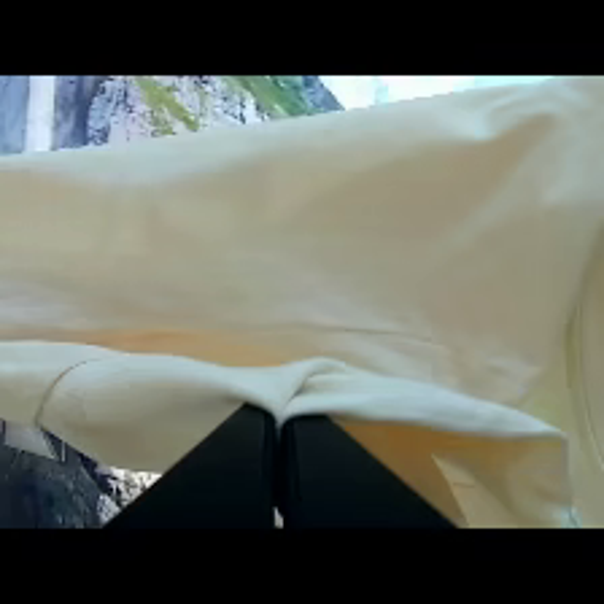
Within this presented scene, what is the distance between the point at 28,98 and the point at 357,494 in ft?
1.463

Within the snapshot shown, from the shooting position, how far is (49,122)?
44.7 cm

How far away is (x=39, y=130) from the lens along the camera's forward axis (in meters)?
0.452

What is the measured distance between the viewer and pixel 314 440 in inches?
5.14

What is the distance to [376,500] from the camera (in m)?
0.106

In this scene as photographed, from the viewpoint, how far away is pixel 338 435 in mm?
133

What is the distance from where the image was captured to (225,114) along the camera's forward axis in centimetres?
38.1

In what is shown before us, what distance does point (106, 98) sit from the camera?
423 mm

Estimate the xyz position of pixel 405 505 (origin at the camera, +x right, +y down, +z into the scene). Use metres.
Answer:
(0.024, 0.029, 0.104)

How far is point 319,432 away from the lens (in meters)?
0.134

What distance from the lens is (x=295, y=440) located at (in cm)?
13.3

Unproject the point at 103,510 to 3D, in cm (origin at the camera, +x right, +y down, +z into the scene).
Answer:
(-10.3, 11.4, 40.2)

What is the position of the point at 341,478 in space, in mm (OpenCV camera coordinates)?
(14, 26, 113)

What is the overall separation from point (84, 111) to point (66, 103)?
1.9cm
